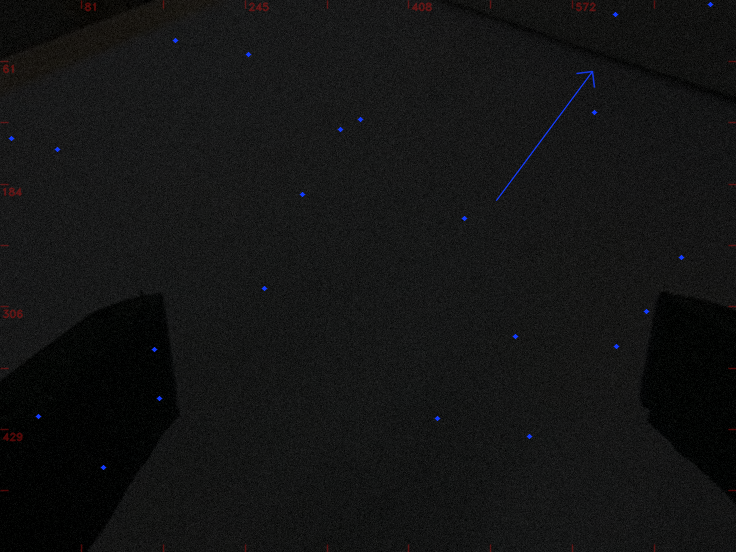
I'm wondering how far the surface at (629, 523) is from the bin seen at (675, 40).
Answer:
Roughly 27.5 cm.
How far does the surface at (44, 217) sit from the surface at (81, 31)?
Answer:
Straight line: 25.7 cm.
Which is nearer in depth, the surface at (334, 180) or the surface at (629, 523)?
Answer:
Should be the surface at (629, 523).
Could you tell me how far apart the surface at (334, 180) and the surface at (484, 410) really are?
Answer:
14.3 cm
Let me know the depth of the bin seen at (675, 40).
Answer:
29.3 cm.
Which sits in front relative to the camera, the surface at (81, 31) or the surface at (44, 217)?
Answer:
The surface at (44, 217).
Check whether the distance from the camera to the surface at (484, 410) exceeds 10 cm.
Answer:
Yes
